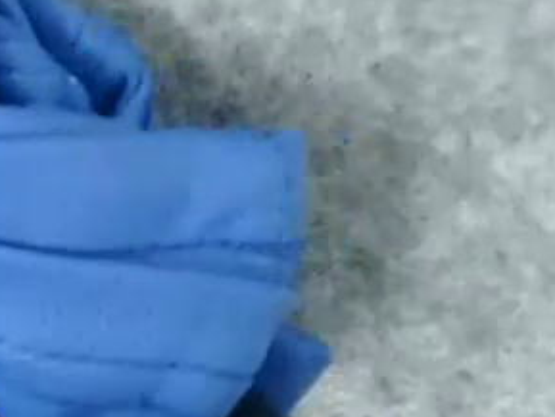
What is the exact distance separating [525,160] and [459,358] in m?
0.026

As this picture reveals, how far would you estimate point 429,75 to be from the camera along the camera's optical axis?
0.341 ft

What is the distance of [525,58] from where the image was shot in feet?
0.339

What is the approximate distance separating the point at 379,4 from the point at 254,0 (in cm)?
1.4

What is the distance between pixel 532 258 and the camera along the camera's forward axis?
0.111m

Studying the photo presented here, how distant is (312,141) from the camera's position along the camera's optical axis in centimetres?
10.7

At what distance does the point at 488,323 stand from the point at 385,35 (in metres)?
0.038

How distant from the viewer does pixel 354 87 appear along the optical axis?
0.105m

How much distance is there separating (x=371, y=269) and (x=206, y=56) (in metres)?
0.033

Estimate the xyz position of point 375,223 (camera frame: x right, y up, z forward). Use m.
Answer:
(0.012, -0.002, 0.109)

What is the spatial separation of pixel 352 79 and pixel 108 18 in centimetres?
3.0

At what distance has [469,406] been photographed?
116 millimetres

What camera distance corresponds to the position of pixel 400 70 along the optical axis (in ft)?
0.341

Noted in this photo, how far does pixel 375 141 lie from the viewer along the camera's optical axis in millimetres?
106

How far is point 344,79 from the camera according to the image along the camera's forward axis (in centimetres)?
10.5

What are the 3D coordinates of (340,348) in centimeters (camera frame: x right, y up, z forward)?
(0.8, -1.8, 11.5)

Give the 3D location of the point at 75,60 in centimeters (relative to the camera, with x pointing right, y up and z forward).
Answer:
(-2.4, 1.8, 10.3)

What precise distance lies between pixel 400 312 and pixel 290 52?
35 mm
